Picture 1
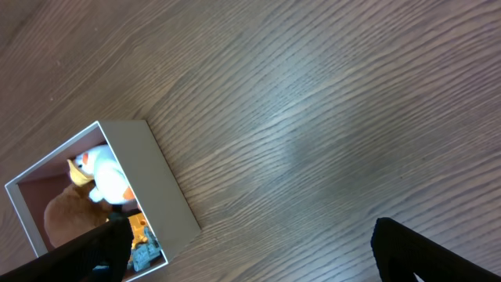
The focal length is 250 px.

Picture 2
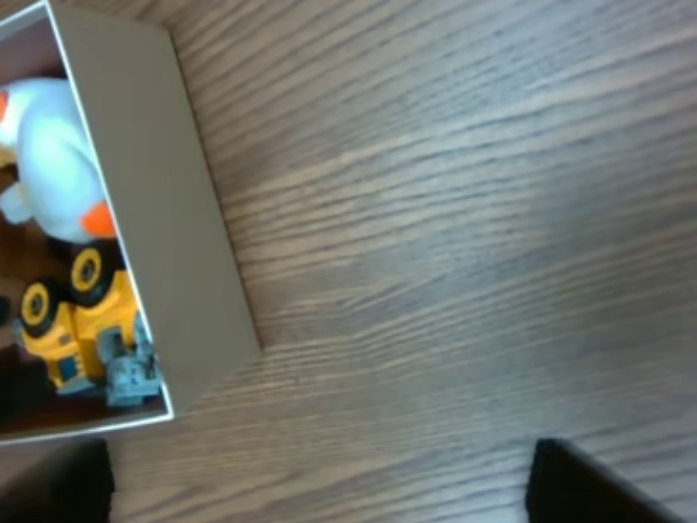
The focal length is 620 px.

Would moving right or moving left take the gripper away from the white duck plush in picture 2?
right
